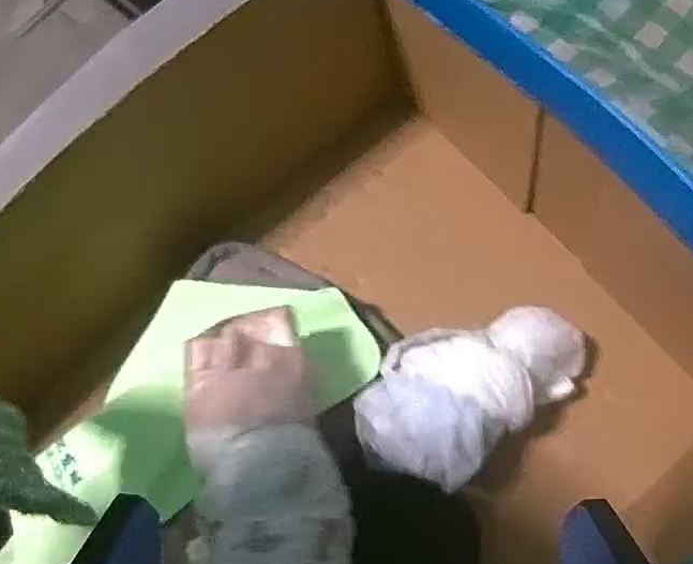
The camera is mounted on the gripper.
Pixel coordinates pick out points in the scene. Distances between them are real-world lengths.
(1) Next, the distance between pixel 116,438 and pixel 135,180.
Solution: Just about 10.2 cm.
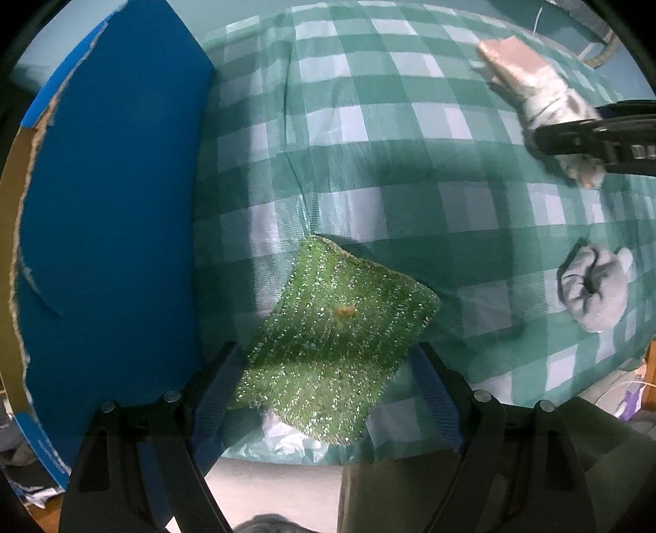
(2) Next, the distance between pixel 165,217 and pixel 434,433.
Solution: Just about 19.1 cm.
